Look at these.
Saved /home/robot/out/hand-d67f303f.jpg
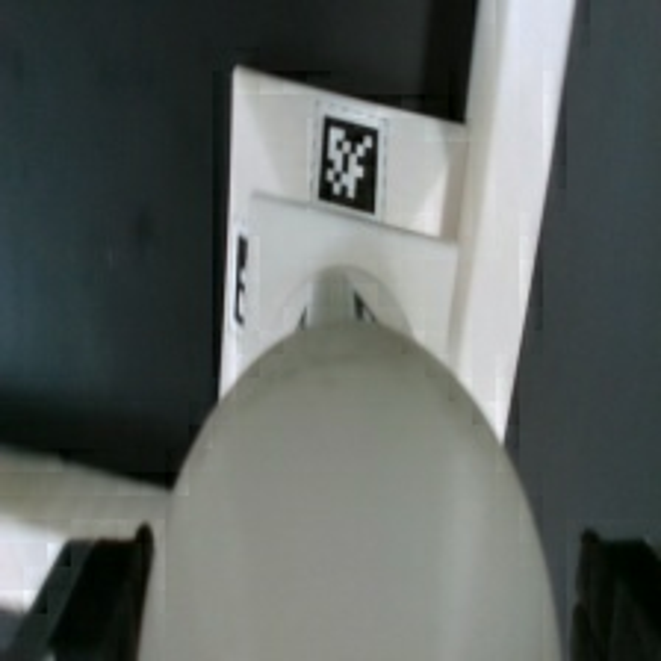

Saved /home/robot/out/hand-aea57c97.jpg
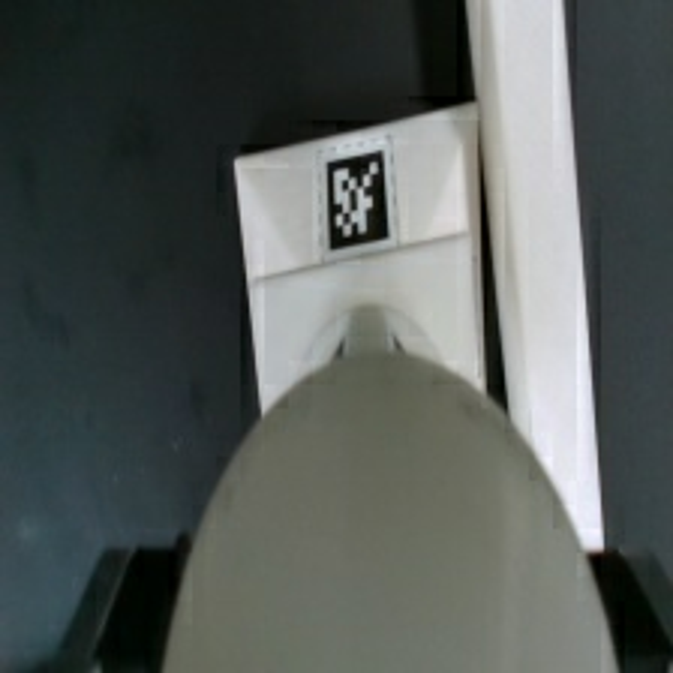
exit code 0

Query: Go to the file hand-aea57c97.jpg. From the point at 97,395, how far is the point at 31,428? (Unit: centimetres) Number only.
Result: 3.0
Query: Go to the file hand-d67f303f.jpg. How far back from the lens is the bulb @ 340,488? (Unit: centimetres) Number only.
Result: 6.3
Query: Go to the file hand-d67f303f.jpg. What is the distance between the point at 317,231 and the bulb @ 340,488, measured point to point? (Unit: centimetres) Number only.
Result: 6.3
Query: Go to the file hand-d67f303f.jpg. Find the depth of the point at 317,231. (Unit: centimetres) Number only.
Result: 12.0
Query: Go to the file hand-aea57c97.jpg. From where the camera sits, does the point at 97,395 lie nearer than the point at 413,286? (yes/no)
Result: no
